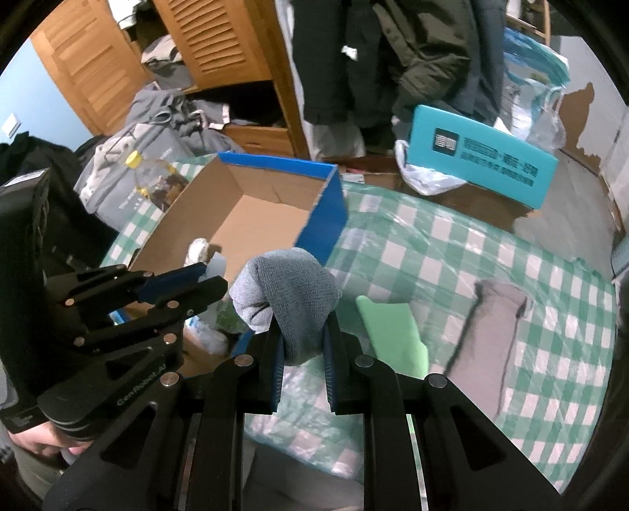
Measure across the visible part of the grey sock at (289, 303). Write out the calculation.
Physical size ≈ 4.9 cm
Endpoints: (254, 332), (329, 271)
Size in the image = sqrt((329 - 254)^2 + (332 - 271)^2) = 97 px
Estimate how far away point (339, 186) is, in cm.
29.7
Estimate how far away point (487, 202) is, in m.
0.442
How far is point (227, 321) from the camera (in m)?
0.275
